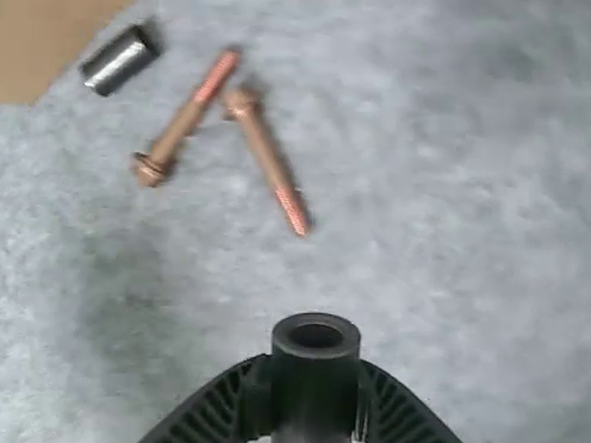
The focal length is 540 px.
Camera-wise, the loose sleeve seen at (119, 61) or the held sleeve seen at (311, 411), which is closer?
The closer one is the held sleeve.
